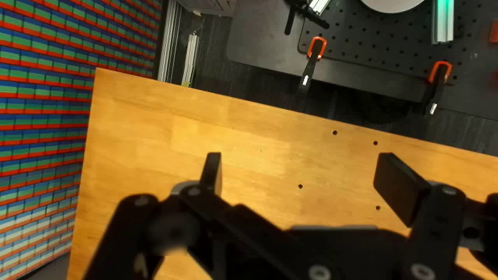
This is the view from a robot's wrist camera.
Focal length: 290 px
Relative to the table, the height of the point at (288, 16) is 0.0 cm.
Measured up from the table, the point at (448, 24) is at 1.6 cm.
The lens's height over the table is 60.7 cm.
